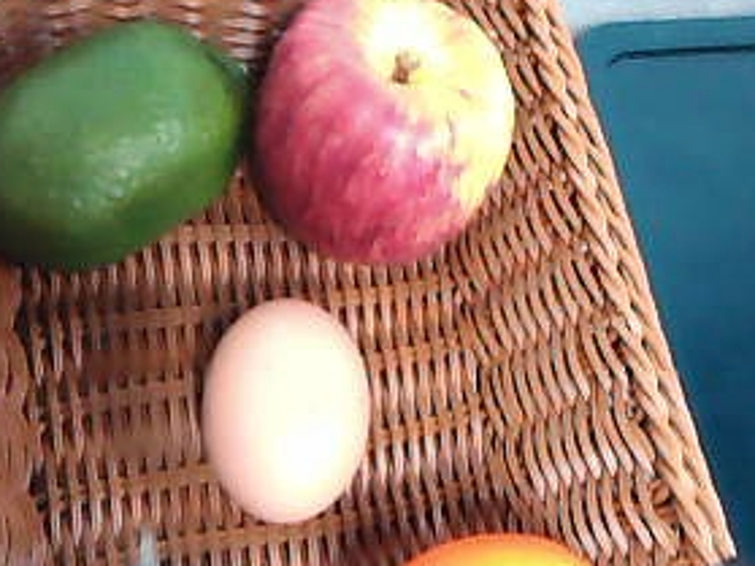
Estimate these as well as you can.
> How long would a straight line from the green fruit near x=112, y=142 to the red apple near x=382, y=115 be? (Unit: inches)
Around 2.7 inches, point to point.
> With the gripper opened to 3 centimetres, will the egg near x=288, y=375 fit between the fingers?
No
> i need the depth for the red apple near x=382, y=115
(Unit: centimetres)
31.5 centimetres.
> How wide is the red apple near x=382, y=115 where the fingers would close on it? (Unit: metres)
That'd be about 0.067 metres.
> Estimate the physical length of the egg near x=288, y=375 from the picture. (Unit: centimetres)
Roughly 5.9 centimetres at its longest.
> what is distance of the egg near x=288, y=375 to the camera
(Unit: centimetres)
It's 31.4 centimetres away.
